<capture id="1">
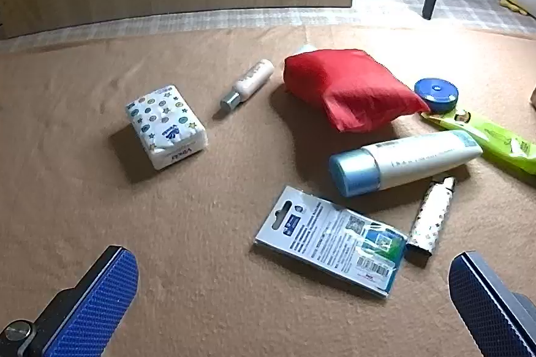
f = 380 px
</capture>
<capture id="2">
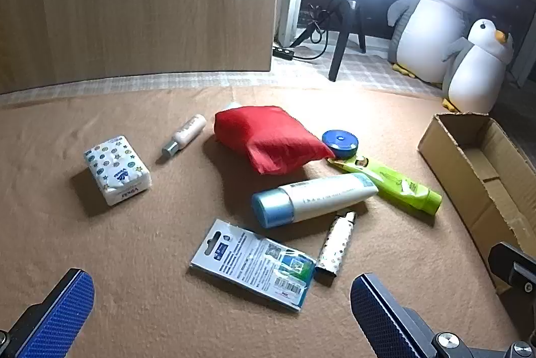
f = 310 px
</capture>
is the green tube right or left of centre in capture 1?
right

